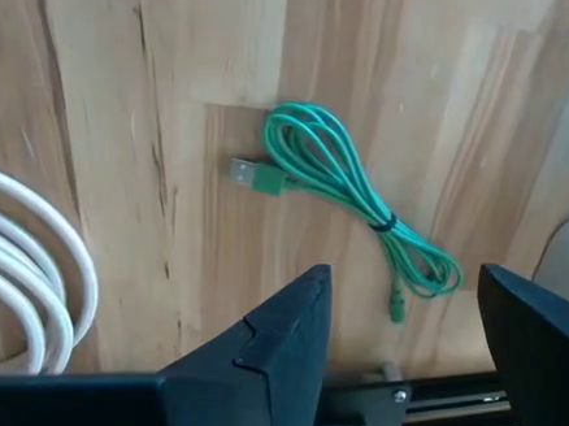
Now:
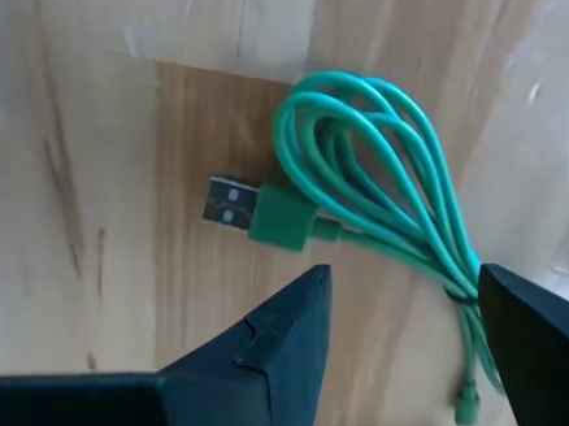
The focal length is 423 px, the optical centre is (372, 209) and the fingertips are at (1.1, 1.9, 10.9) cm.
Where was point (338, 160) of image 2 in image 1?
[296, 147]
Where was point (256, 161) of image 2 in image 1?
[254, 148]
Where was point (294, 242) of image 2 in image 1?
[275, 191]
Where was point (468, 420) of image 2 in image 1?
[399, 317]
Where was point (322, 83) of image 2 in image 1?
[286, 110]
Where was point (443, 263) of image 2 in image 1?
[360, 203]
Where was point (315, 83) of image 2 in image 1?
[282, 110]
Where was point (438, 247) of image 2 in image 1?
[354, 192]
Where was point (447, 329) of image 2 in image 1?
[374, 250]
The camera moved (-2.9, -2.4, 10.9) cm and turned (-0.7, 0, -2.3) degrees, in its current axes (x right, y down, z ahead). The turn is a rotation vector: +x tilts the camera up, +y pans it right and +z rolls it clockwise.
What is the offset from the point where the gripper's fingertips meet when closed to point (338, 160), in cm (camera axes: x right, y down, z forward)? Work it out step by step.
In image 1: (296, 147)
Lens distortion: small
Without the rotation = (296, 147) rotated by (0.7, 0, 2.3) degrees = (299, 139)
Disparity in x = 299 - 338 = -39 px
Pixels from centre = 299 - 372 = -73 px
Depth = (focal length * move right - pixels from centre * move ahead) / disparity = (423 * (-2.9) - (-73) * 10.9) / (-39) = (-1226.7 - (-795.7)) / (-39) = -431 / (-39) = 11.1 cm
Right of the camera = (x - centre x) * depth / focal length = (338 - 372) * 11.1 / 423 = -0.9 cm
Down from the camera = (y - centre y) * depth / focal length = (160 - 209) * 11.1 / 423 = -1.3 cm
From the fingertips = (right, down, depth) - fingertips = (-0.9, -1.3, 11.1) - (1.1, 1.9, 10.9) = (-2.0, -3.2, 0.2) cm
If I closed now, would that point be between the fingertips? no
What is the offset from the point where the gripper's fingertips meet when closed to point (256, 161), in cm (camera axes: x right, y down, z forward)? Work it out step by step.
In image 1: (254, 148)
Lens distortion: small
Without the rotation = (254, 148) rotated by (0.7, 0, 2.3) degrees = (256, 138)
Disparity in y = 138 - 161 = -23 px
Pixels from centre = 138 - 209 = -71 px
Depth = (focal length * move down - pixels from centre * move ahead) / disparity = (423 * (-2.4) - (-71) * 10.9) / (-23) = (-1015.2 - (-773.9)) / (-23) = -241.3 / (-23) = 10.5 cm
Right of the camera = (x - centre x) * depth / focal length = (256 - 372) * 10.5 / 423 = -2.9 cm
Down from the camera = (y - centre y) * depth / focal length = (161 - 209) * 10.5 / 423 = -1.2 cm
From the fingertips = (right, down, depth) - fingertips = (-2.9, -1.2, 10.5) - (1.1, 1.9, 10.9) = (-4.0, -3.1, -0.4) cm
If I closed now, would that point be between the fingertips? no
